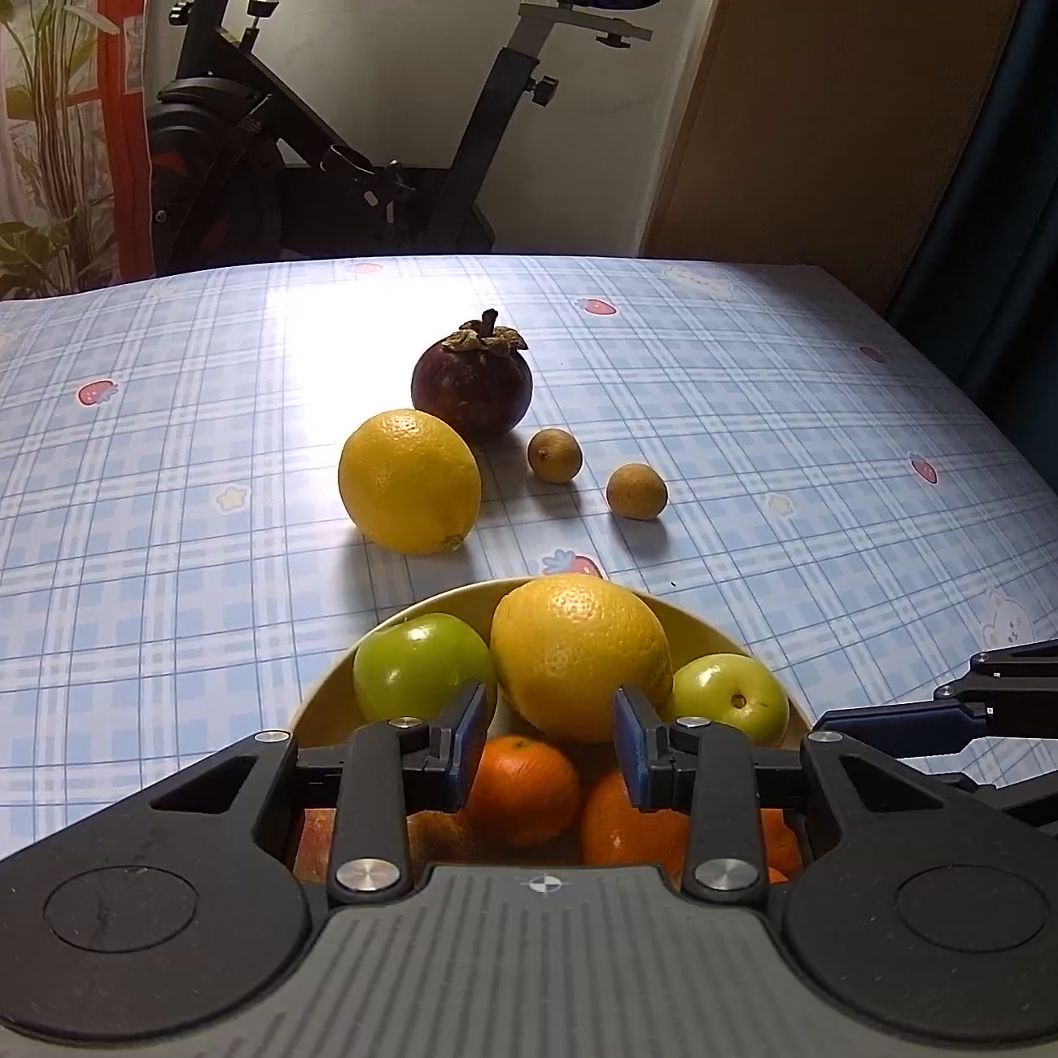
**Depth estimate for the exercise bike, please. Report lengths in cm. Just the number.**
82.5

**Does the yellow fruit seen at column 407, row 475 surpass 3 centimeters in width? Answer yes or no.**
yes

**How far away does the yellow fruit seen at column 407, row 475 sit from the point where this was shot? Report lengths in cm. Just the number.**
22.2

